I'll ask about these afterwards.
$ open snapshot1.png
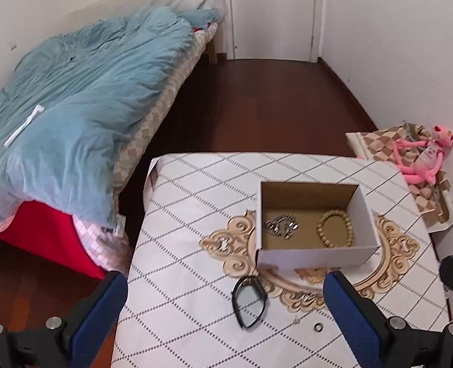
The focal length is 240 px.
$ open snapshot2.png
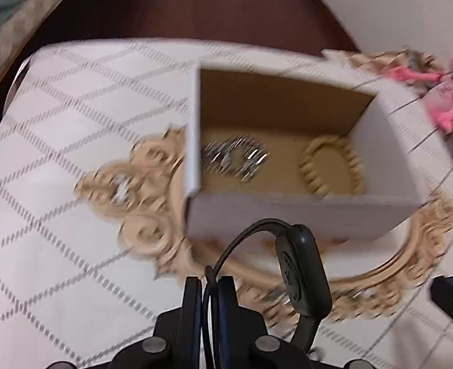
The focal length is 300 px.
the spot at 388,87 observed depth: 40.8 cm
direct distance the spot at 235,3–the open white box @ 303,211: 157.0 cm
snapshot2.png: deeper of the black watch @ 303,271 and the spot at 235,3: the spot at 235,3
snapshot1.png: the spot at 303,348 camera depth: 25.9 cm
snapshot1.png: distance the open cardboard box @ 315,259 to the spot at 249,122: 120.0 cm
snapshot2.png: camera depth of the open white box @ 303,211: 19.3 cm
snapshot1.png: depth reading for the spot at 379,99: 116.5 cm
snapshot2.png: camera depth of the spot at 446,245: 27.4 cm
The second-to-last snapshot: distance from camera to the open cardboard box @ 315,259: 31.3 cm
